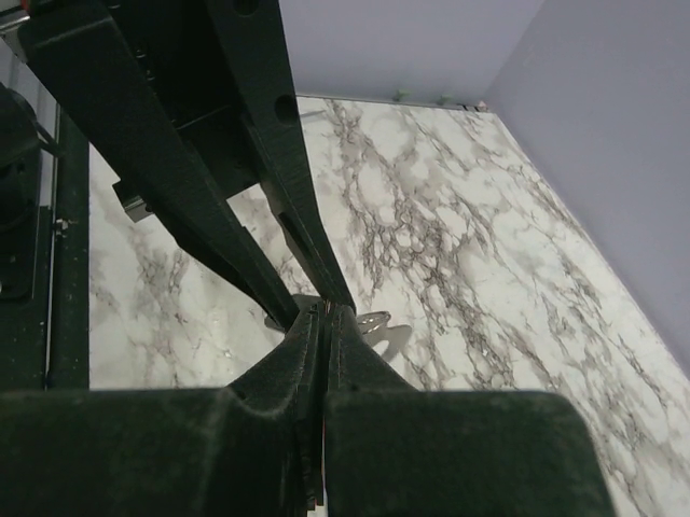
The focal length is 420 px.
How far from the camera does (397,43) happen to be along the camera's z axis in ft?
2.339

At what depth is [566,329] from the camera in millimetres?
552

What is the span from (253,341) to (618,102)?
638 mm

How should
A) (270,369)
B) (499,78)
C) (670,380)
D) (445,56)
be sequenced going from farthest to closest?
(499,78)
(445,56)
(670,380)
(270,369)

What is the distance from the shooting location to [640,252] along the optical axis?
0.628 meters

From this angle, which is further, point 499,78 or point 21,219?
point 499,78

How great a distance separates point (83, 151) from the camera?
0.484 m

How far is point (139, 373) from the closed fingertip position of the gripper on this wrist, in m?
0.286

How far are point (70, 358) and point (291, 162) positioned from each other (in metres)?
0.326

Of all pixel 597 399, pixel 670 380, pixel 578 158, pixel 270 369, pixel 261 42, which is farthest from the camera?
pixel 578 158

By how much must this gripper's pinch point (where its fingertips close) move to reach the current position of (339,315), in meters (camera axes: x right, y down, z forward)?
(0.003, -0.003, -0.019)

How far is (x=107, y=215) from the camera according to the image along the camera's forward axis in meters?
0.439

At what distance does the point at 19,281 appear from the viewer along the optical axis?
37.2cm

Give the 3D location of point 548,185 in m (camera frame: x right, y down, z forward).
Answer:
(0.353, -0.134, 0.742)

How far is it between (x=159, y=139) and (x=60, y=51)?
30 mm

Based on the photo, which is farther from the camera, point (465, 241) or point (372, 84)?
point (372, 84)

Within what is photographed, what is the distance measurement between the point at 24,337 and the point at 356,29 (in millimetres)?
610

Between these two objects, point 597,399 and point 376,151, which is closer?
point 597,399

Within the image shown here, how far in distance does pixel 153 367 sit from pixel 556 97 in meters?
0.749

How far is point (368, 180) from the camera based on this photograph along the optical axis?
0.600 m

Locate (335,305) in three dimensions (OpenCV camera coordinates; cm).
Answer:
(-0.4, 1.5, 14.5)

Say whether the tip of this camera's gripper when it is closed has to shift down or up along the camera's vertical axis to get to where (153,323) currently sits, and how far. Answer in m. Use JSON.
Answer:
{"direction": "down", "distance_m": 0.038}

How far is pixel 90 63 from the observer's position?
102 millimetres

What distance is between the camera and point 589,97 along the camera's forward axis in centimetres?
67.8

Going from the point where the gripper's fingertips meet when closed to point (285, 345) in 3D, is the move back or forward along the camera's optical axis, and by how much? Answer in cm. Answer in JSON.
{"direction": "back", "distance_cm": 4.5}

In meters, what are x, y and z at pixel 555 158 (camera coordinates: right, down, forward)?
(0.369, -0.183, 0.747)

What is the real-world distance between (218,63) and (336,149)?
0.502 m
